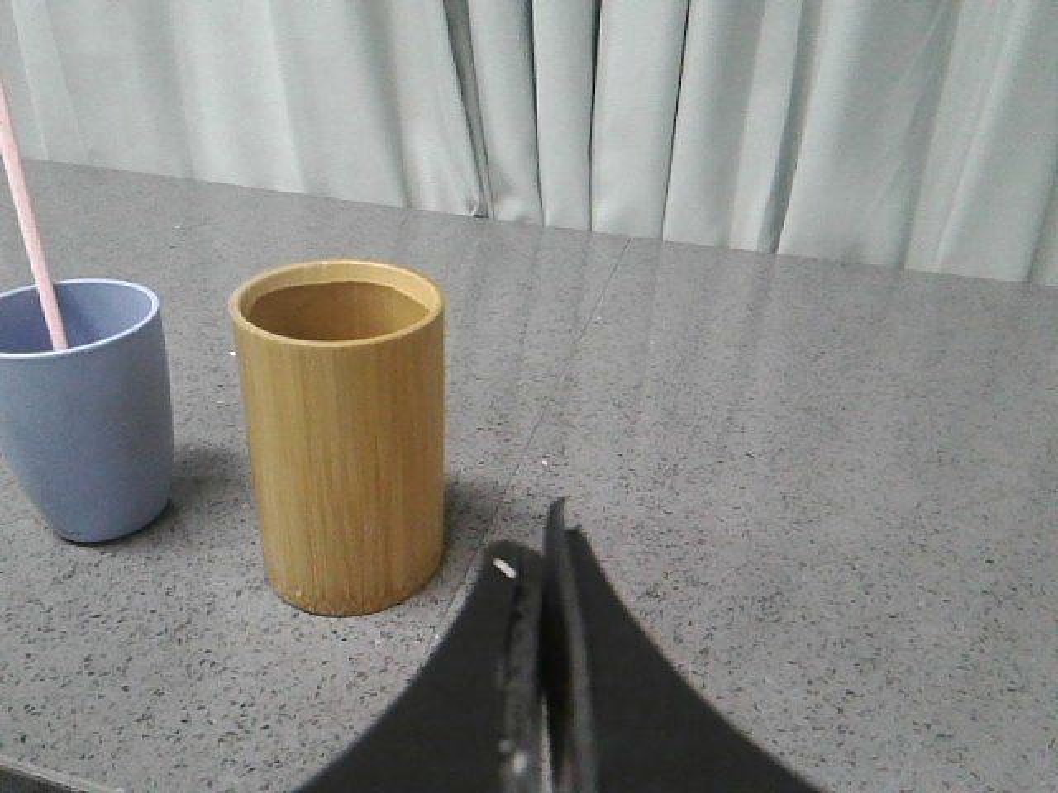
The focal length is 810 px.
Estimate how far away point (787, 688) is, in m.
0.323
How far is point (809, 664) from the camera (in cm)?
33.4
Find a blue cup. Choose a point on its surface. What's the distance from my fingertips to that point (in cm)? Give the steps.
Where the fingertips would meet: pixel (544, 601), depth ≈ 11.7 cm
Blue cup: pixel (86, 412), depth ≈ 34.0 cm
Ahead = object depth − fingertip depth = 34.0 − 11.7 = 22.3 cm
Right of the fingertips ≈ -18.4 cm
Down from the fingertips ≈ -1.8 cm
Straight-line distance = √(ahead² + right² + down²) = √(22.3² + (-18.4)² + (-1.8)²) = 29.0 cm
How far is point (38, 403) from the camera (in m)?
0.330
